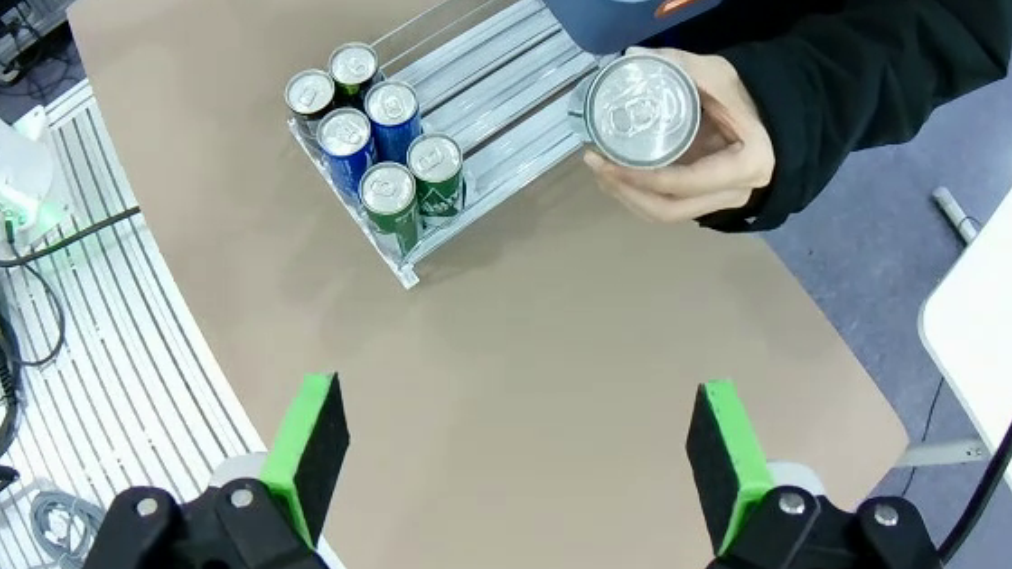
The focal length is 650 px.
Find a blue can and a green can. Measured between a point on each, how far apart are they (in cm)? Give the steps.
Blue can: at (344, 132), depth ≈ 59.9 cm
Green can: at (387, 185), depth ≈ 58.3 cm
Gap in the image plane ≈ 6.8 cm
Depth gap = 59.9 - 58.3 = 1.6 cm
Distance = √(gap in the image plane² + depth gap²) = √(6.8² + 1.6²) = 7.0 cm
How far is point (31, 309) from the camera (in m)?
0.779
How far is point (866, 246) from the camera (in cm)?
175.5
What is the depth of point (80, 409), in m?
0.737
